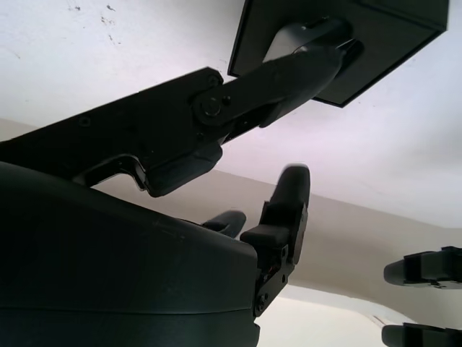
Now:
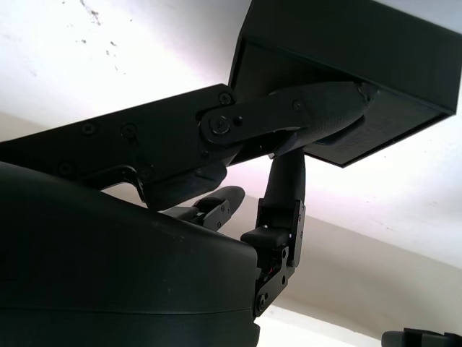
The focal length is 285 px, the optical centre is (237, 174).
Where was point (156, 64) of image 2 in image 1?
[153, 28]
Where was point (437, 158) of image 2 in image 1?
[422, 100]
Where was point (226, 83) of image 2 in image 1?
[224, 41]
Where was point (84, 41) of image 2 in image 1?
[78, 8]
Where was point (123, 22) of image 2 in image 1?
out of view
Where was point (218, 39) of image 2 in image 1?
out of view
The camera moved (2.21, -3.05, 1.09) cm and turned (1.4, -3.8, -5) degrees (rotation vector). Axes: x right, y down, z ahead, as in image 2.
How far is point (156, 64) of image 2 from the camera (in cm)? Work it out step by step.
Match in image 1: (153, 28)
Lens distortion: small
Corrected for the turn = (153, 28) rotated by (-1.4, 3.8, 5) degrees = (186, 33)
Parallax in y = 33 - 64 = -31 px
Pixels from centre = 33 - 174 = -141 px
Depth = (focal length * move down - pixels from centre * move ahead) / parallax = (285 * (-3.05) - (-141) * 1.09) / (-31) = (-869.25 - (-153.69)) / (-31) = -715.56 / (-31) = 23.1 cm
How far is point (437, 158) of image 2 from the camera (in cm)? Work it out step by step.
Match in image 1: (422, 100)
Lens distortion: small
Corrected for the turn = (422, 100) rotated by (-1.4, 3.8, 5) degrees = (455, 122)
Parallax in y = 122 - 158 = -36 px
Pixels from centre = 122 - 174 = -52 px
Depth = (focal length * move down - pixels from centre * move ahead) / parallax = (285 * (-3.05) - (-52) * 1.09) / (-36) = (-869.25 - (-56.68)) / (-36) = -812.57 / (-36) = 22.6 cm
